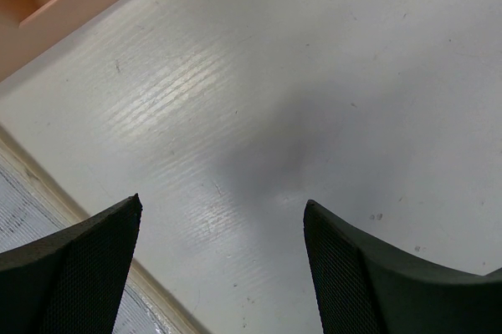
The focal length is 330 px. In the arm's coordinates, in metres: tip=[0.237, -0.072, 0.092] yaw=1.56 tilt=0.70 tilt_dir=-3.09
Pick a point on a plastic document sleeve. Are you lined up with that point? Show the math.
Plastic document sleeve: at (17, 239)
Where the gripper would land, going straight down: (233, 168)
Error right in the image ≈ -0.166 m
Error up in the image ≈ -0.058 m
Image right, in the arm's axes = (cos(yaw), sin(yaw)) = (cos(1.56), sin(1.56)) = (0.011, 1.000)
Image up, in the arm's axes = (-sin(yaw), cos(yaw)) = (-1.000, 0.011)
Move = error right × image right + error up × image up = -0.166 × (0.011, 1.000) + (-0.058) × (-1.000, 0.011) = (0.056, -0.167) m
Target = tip + move = (0.237, -0.072) + (0.056, -0.167) = (0.293, -0.239) m
Length of the move = √(0.056² + (-0.167)²) = 0.176 m
Lined up (within 0.02 m)? 0.176 ≥ 0.02, so no
